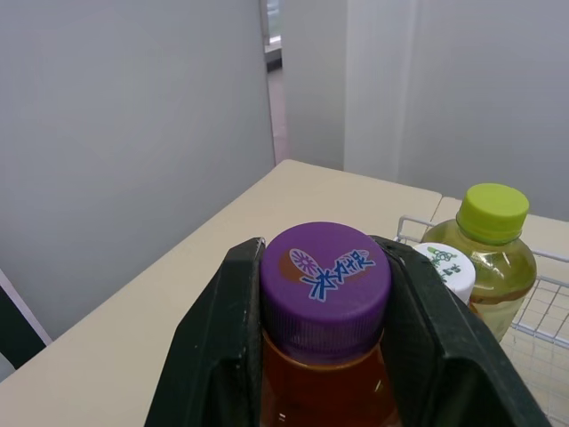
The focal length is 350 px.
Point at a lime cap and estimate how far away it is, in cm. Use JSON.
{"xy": [492, 213], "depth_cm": 17.7}
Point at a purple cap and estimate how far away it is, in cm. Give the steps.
Location: (324, 271)
Opposite edges: (325, 222), (325, 363)
Apparent size = 363 - 222 = 141 px
True size: about 3.4 cm
Distance = focal length * true size / apparent size = 350 * 3.4 / 141 = 8.4 cm
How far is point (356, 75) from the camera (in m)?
0.848
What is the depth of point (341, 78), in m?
0.823
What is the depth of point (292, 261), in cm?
8.1
